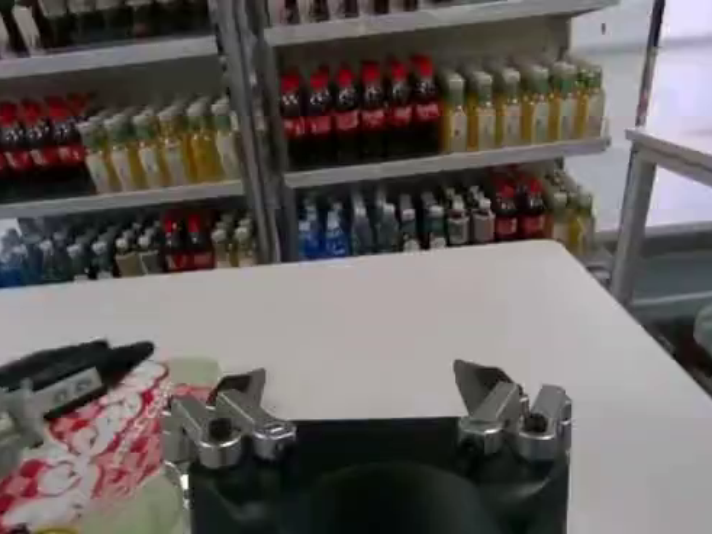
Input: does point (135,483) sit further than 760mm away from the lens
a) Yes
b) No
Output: b
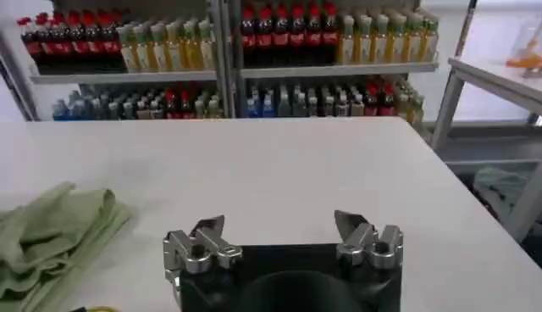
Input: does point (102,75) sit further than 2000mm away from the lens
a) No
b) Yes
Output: a
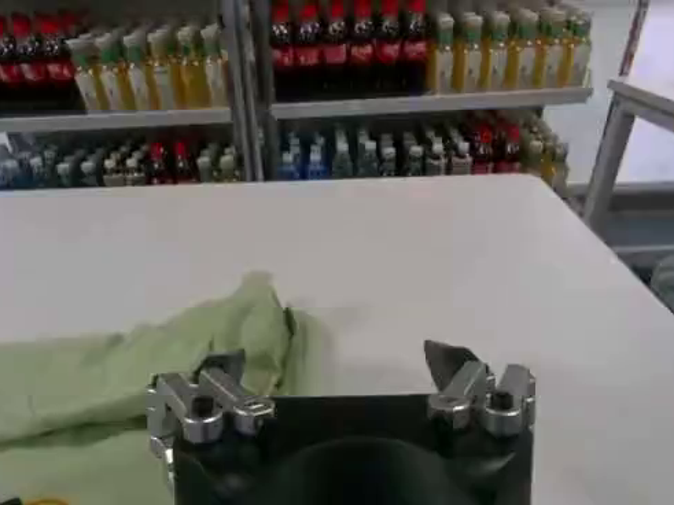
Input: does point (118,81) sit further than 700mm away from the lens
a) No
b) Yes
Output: b
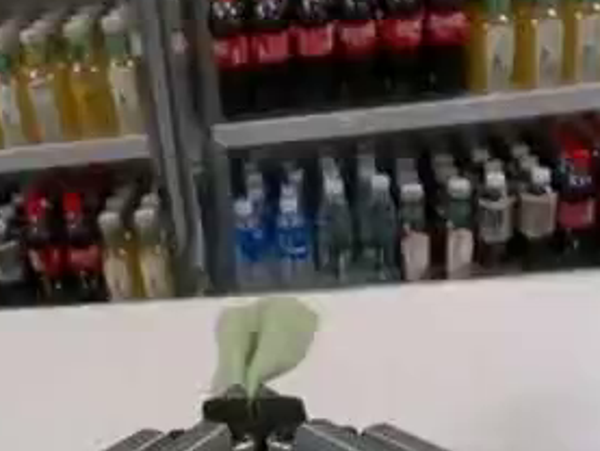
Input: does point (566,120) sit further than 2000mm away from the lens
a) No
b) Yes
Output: a
